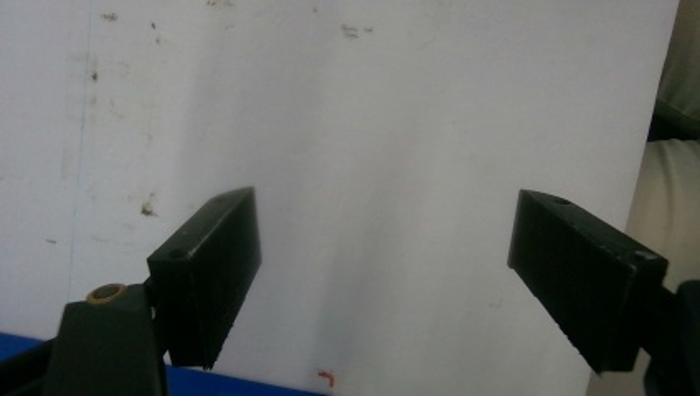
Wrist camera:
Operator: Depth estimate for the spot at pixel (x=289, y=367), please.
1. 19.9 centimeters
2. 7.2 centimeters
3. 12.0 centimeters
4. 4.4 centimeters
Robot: 1
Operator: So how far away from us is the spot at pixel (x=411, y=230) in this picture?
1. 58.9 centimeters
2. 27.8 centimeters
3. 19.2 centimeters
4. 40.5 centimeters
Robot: 3
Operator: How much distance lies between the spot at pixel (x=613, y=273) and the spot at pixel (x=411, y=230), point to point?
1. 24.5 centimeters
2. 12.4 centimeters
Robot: 2
